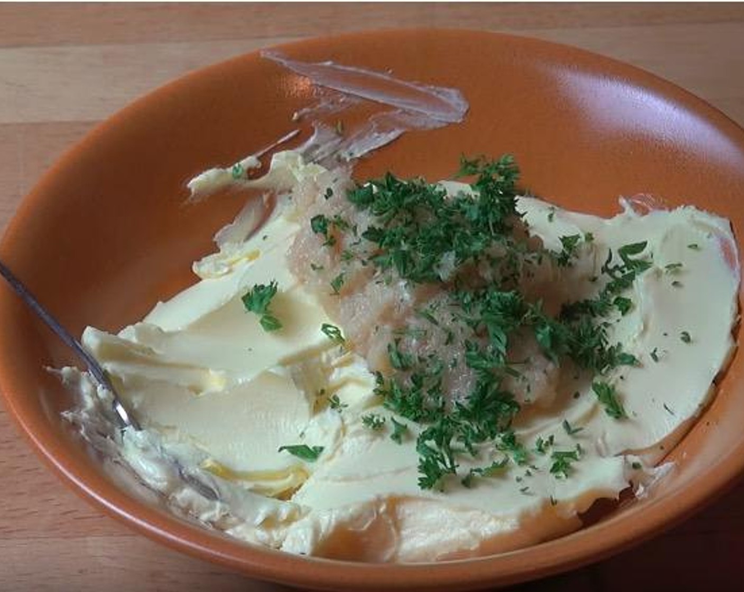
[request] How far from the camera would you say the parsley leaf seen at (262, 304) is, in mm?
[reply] 440
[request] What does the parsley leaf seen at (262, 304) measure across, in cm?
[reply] 0.9
